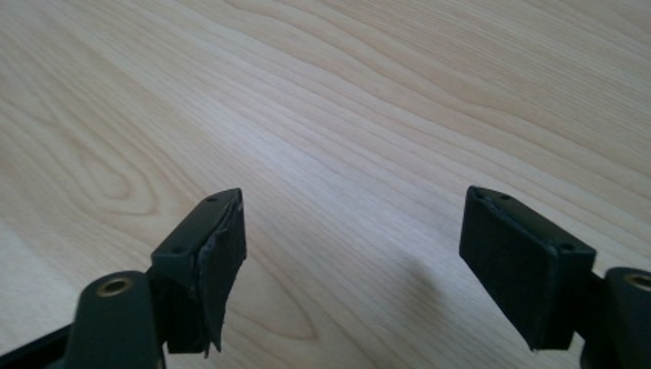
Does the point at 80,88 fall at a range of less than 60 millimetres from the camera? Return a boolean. false
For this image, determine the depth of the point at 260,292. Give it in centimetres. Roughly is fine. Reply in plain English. The depth of the point at 260,292 is 12 centimetres.
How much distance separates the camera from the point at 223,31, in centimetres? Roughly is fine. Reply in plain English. Measured from the camera, the point at 223,31 is 18 centimetres away.
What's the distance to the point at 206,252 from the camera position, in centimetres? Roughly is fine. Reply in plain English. The depth of the point at 206,252 is 7 centimetres.
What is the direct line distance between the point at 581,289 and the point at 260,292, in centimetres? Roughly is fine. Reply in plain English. Measured point to point, the point at 581,289 and the point at 260,292 are 9 centimetres apart.
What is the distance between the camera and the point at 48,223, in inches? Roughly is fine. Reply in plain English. The camera is separated from the point at 48,223 by 5 inches.
